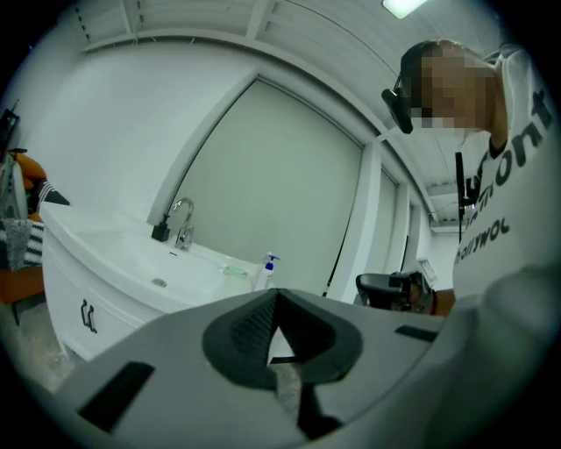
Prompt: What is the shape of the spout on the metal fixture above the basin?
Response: The spout is curved in an arch, resembling an inverted letter U.

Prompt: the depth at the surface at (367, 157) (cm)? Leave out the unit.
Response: 123.5

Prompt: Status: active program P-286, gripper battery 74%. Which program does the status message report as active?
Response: Program P-286.

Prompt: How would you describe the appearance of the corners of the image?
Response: The corners are dark, with heavy vignetting typical of a fisheye lens.

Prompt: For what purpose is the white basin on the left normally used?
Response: It is normally used for washing hands or items with water.

